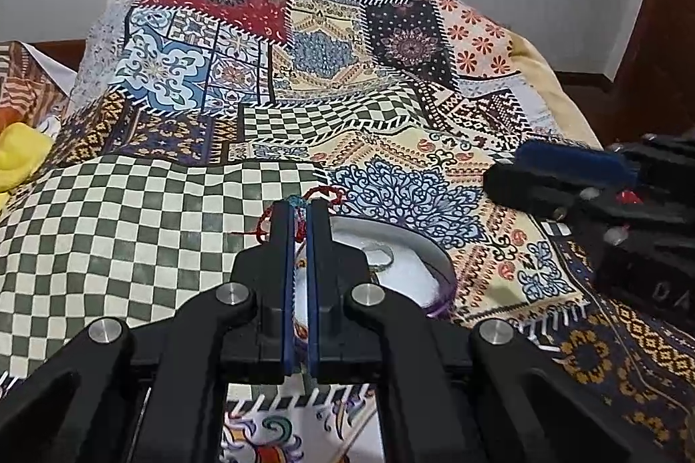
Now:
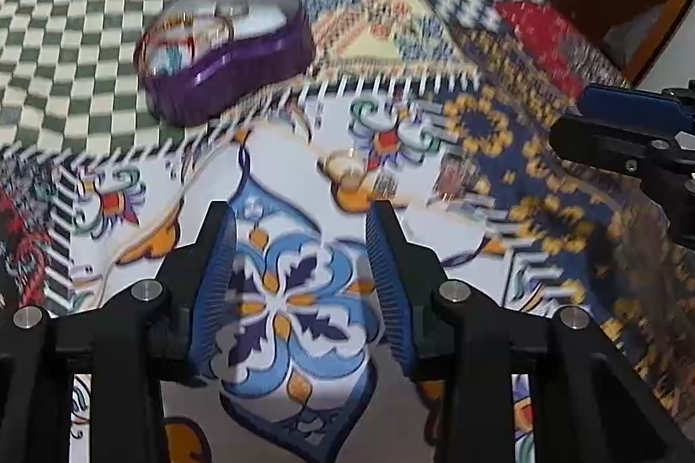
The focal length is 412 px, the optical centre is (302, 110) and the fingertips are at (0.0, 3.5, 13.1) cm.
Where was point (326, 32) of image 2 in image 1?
[461, 275]
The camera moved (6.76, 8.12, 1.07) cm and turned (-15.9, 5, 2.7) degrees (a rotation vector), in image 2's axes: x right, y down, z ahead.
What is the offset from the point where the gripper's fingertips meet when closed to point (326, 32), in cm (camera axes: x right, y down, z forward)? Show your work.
In image 1: (461, 275)
Lens distortion: too large to triangulate
Estimated depth ~ 24.8 cm
Right of the camera = (x - centre x) * depth / focal length = (326 - 302) * 24.8 / 412 = 1.4 cm
Down from the camera = (y - centre y) * depth / focal length = (32 - 110) * 24.8 / 412 = -4.7 cm
Offset = (right, down, depth) - fingertips = (1.4, -4.7, 24.8) - (0.0, 3.5, 13.1) = (1.4, -8.2, 11.7) cm
Between the fingers? no
